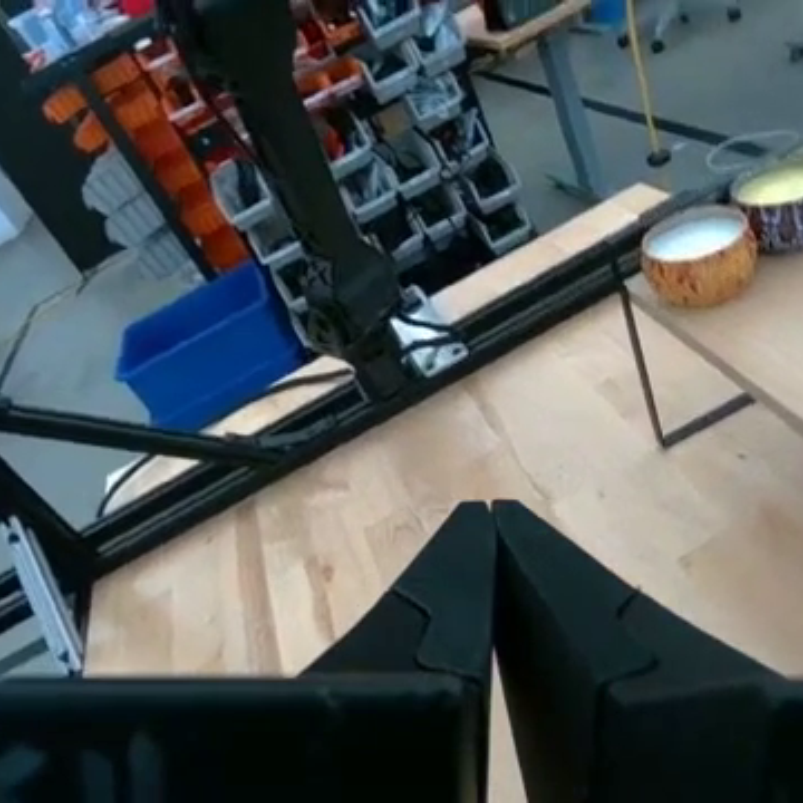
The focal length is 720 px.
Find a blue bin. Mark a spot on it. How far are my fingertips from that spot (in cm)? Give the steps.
Where the fingertips would meet: pixel (485, 529), depth ~ 10.9 cm
Blue bin: pixel (206, 353), depth ~ 222.3 cm
Ahead = object depth - fingertip depth = 222.3 - 10.9 = 211.4 cm
Right of the fingertips ~ -65.6 cm
Down from the fingertips ~ -18.2 cm
Distance = sqrt(ahead**2 + right**2 + down**2) = sqrt(211.4**2 + (-65.6)**2 + (-18.2)**2) = 222.1 cm
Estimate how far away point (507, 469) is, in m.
0.602
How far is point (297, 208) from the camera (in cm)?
58.4
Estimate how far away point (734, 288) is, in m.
0.405
